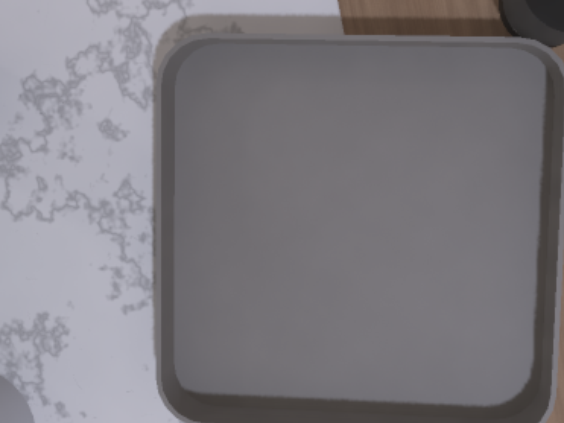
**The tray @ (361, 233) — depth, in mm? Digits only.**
409

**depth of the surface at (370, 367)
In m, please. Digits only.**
0.416

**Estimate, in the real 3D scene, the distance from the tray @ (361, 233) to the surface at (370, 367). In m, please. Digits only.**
0.073

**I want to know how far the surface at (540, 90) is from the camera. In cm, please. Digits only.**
38.8

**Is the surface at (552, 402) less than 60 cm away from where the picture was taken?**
yes

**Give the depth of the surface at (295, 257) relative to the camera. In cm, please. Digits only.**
41.5

